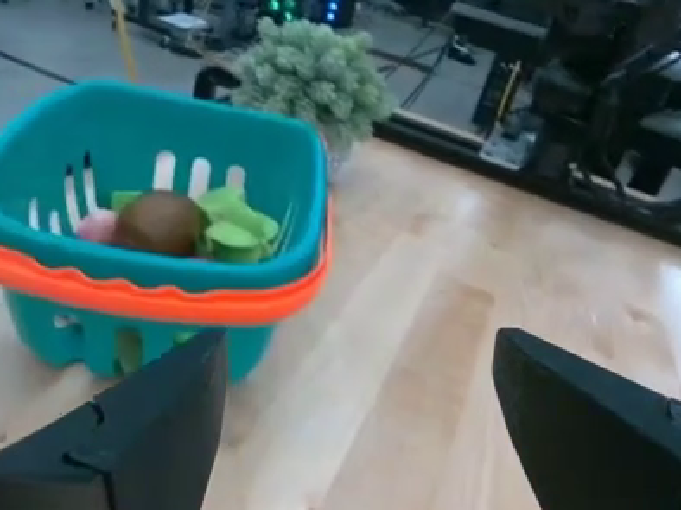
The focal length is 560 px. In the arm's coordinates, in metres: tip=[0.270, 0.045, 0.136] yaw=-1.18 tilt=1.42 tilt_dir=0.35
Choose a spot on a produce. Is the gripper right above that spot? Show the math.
Produce: at (173, 220)
Spot straight below the gripper: below the picture
Gap right in the picture ~ -0.078 m
Gap up in the picture ~ 0.230 m
Picture right, in the arm's axes = (cos(yaw), sin(yaw)) = (cos(-1.18), sin(-1.18)) = (0.381, -0.925)
Picture up, in the arm's axes = (-sin(yaw), cos(yaw)) = (0.925, 0.381)
Move = gap right * picture right + gap up * picture up = -0.078 * (0.381, -0.925) + 0.230 * (0.925, 0.381) = (0.183, 0.160) m
New position = tip + move = (0.270, 0.045) + (0.183, 0.160) = (0.453, 0.205) m
Distance to move = sqrt(0.183**2 + 0.160**2) = 0.243 m
Lined up (within 0.02 m)? 0.243 >= 0.02, so no
